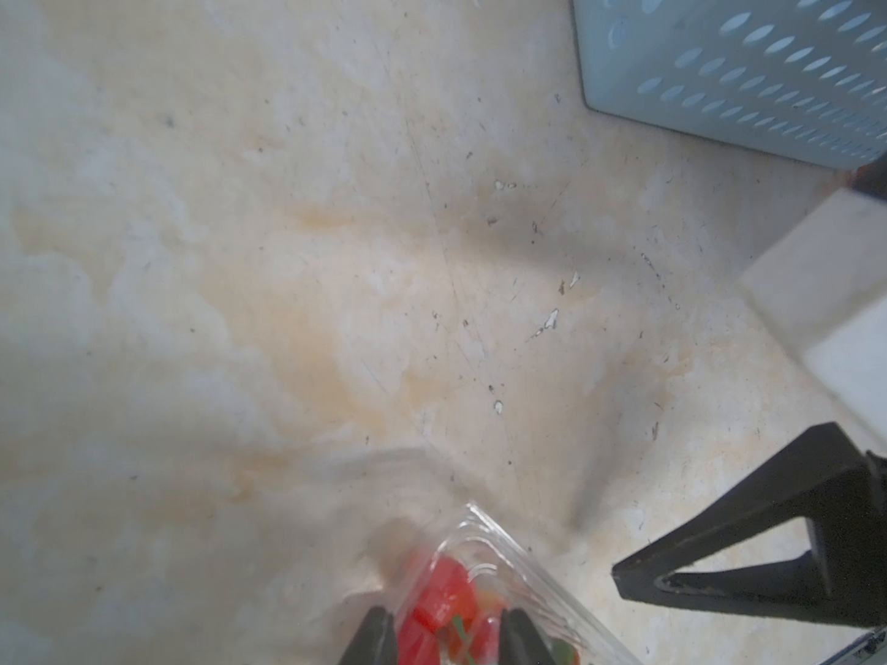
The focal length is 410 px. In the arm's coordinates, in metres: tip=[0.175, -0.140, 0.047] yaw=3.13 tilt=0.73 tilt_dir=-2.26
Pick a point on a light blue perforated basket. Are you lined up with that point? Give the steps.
Light blue perforated basket: at (810, 80)
Spot straight below the gripper: (376, 567)
Gap right in the picture ≈ 0.170 m
Gap up in the picture ≈ 0.172 m
Picture right, in the arm's axes = (cos(yaw), sin(yaw)) = (cos(3.13), sin(3.13)) = (-1.000, 0.012)
Picture up, in the arm's axes = (-sin(yaw), cos(yaw)) = (-0.012, -1.000)
Move = gap right × picture right + gap up × picture up = 0.170 × (-1.000, 0.012) + 0.172 × (-0.012, -1.000) = (-0.172, -0.170) m
Target = tip + move = (0.175, -0.140) + (-0.172, -0.170) = (0.003, -0.310) m
Distance to move = √((-0.172)² + (-0.170)²) = 0.242 m
Lined up (within 0.02 m)? 0.242 ≥ 0.02, so no
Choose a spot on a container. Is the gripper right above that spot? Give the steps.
Container: at (528, 585)
Spot straight below the gripper: (376, 567)
Gap right in the picture ≈ 0.058 m
Gap up in the picture ≈ -0.015 m
Picture right, in the arm's axes = (cos(yaw), sin(yaw)) = (cos(3.13), sin(3.13)) = (-1.000, 0.012)
Picture up, in the arm's axes = (-sin(yaw), cos(yaw)) = (-0.012, -1.000)
Move = gap right × picture right + gap up × picture up = 0.058 × (-1.000, 0.012) + (-0.015) × (-0.012, -1.000) = (-0.058, 0.016) m
Target = tip + move = (0.175, -0.140) + (-0.058, 0.016) = (0.117, -0.124) m
Distance to move = √((-0.058)² + 0.016²) = 0.060 m
Lined up (within 0.02 m)? 0.060 ≥ 0.02, so no
